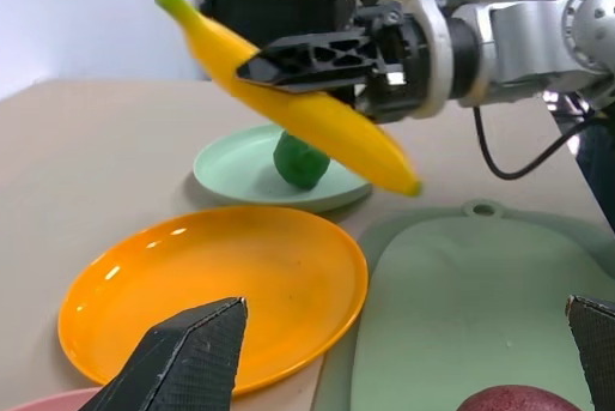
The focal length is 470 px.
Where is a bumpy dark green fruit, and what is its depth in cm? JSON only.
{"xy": [302, 158], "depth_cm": 41.8}
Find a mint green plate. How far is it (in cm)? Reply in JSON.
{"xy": [239, 175], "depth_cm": 47.1}
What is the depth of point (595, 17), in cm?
26.0
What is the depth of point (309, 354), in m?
0.26
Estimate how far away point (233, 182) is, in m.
0.46
